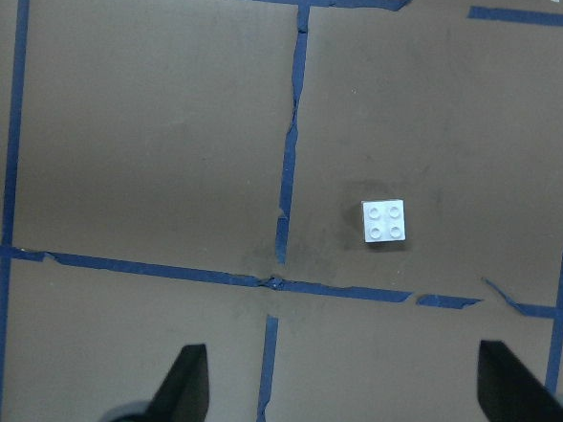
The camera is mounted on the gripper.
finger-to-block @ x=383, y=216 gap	0.20m.
